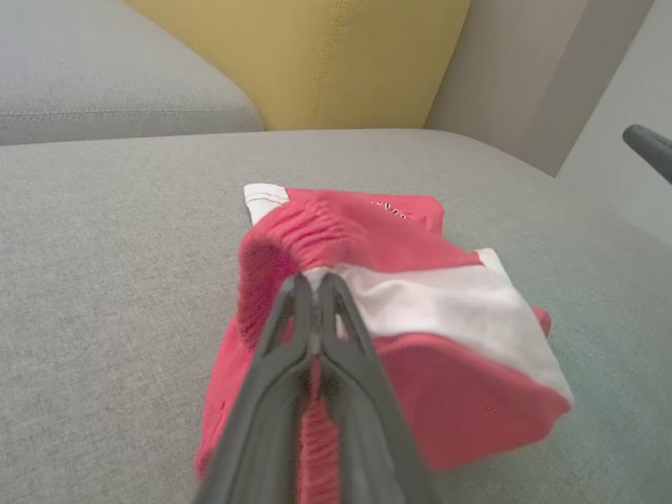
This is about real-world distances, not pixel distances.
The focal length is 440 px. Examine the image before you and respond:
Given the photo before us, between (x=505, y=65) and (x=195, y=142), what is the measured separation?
57.5 centimetres

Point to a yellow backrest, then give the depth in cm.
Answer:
[293,7], 63.6 cm

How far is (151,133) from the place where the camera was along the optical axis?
56.1 cm

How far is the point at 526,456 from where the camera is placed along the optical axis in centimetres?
23.2

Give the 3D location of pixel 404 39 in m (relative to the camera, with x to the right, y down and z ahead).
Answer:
(0.105, -0.330, 0.678)

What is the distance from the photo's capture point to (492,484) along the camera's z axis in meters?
0.214

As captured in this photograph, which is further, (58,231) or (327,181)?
(327,181)

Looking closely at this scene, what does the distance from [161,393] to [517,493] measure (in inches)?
6.93

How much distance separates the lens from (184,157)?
0.379 m

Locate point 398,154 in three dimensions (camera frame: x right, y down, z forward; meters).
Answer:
(0.073, -0.114, 0.518)

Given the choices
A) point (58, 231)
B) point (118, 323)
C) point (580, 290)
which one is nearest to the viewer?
point (118, 323)

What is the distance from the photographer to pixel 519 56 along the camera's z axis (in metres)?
0.730

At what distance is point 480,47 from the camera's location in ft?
2.540

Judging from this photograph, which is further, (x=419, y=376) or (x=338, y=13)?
(x=338, y=13)

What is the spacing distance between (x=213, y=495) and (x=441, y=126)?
0.878m

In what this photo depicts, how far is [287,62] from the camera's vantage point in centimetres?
67.3

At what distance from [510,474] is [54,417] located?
212mm

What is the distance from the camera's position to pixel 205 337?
221 millimetres
